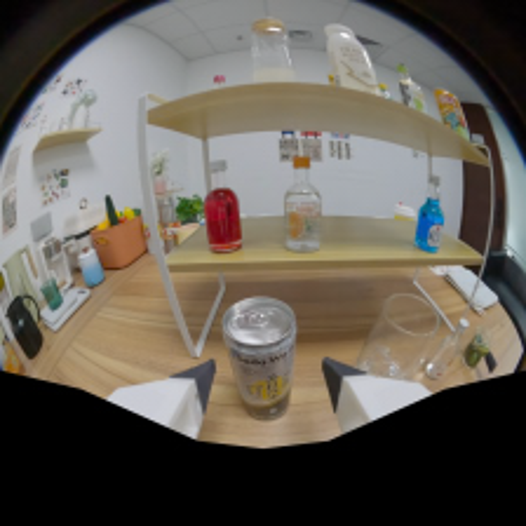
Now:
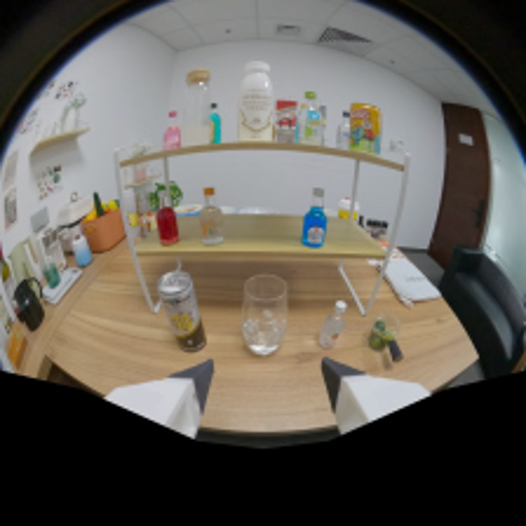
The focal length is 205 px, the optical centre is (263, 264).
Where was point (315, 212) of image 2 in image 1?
[432, 206]
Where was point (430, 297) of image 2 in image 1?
[493, 302]
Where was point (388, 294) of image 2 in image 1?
[463, 305]
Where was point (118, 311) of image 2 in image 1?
[138, 351]
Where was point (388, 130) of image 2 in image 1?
hidden
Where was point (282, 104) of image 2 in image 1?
hidden
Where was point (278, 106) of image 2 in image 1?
hidden
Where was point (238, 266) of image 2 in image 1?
[301, 285]
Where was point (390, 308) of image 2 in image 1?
[470, 320]
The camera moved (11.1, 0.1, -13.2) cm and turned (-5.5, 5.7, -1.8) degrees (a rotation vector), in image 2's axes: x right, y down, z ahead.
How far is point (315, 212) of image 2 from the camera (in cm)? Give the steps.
Match in image 1: (432, 206)
Lens distortion: too large to triangulate
Estimated depth ≈ 32.1 cm
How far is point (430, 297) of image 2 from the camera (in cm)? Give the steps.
Match in image 1: (493, 302)
Lens distortion: too large to triangulate
Estimated depth ≈ 43.8 cm
